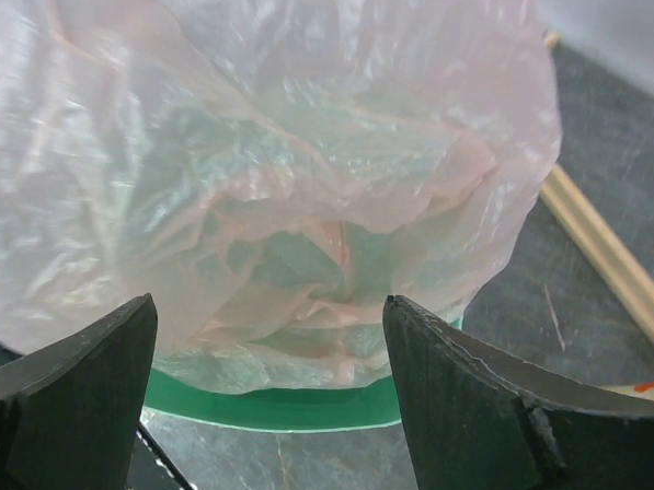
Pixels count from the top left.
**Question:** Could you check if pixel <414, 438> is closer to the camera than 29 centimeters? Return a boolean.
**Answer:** true

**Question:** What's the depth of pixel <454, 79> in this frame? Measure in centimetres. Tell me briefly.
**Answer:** Pixel <454, 79> appears at a camera distance of 22.4 centimeters.

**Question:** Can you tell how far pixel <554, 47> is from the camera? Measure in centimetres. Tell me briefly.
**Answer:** Pixel <554, 47> has a depth from the camera of 64.6 centimeters.

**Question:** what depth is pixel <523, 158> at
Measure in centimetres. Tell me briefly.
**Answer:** Pixel <523, 158> is at a depth of 23.5 centimeters.

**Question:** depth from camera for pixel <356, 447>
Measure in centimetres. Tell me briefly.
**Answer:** The camera's distance to pixel <356, 447> comes out to 47.4 centimeters.

